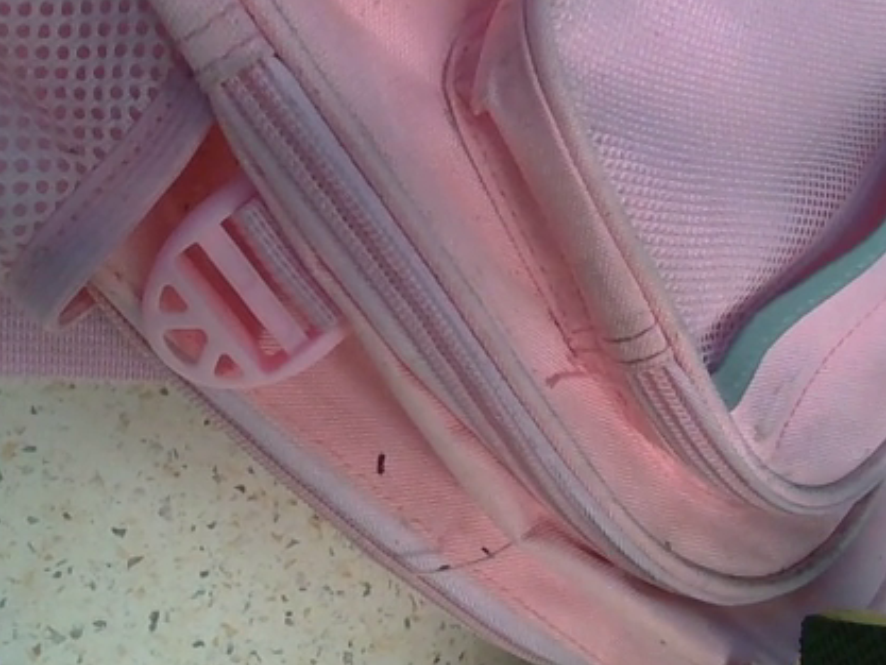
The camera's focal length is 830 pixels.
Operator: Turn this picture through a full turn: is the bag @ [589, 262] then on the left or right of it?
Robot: right
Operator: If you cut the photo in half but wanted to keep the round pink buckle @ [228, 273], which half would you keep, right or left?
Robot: left
